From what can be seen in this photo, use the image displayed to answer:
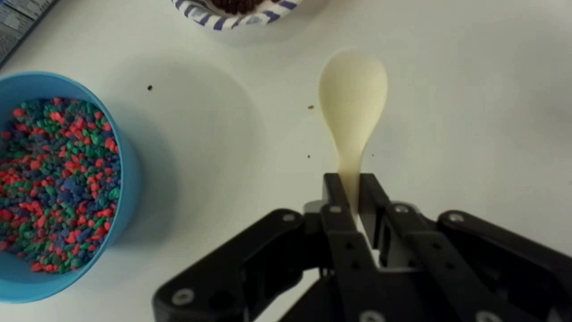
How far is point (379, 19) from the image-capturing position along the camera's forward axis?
0.276m

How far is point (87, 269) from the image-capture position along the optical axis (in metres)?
0.231

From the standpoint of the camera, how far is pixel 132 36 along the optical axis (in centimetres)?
31.8

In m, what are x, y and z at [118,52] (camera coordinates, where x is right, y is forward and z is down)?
(-0.166, 0.319, -0.107)

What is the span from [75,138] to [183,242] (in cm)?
12.4

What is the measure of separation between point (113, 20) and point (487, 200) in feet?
1.223

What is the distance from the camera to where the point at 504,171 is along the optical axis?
0.249 m

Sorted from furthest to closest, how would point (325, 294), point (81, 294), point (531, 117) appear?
1. point (81, 294)
2. point (531, 117)
3. point (325, 294)

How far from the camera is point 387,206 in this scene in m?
0.131

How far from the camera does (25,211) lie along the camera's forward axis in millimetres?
278

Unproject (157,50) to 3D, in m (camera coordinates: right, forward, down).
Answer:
(-0.125, 0.312, -0.107)

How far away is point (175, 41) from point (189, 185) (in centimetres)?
13.7

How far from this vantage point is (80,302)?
0.304m

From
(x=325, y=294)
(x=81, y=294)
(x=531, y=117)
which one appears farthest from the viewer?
(x=81, y=294)

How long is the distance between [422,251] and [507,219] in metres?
0.197

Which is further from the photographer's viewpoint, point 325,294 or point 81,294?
point 81,294

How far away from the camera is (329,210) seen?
0.416 feet

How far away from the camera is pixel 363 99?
0.164 meters

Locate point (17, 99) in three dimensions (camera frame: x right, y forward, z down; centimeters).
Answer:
(-22.4, 27.1, -5.2)

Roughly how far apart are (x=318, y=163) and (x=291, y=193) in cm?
3.5

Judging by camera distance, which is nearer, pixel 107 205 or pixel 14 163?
pixel 107 205

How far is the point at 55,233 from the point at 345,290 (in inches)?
11.23

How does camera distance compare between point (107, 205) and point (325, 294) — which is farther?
point (107, 205)
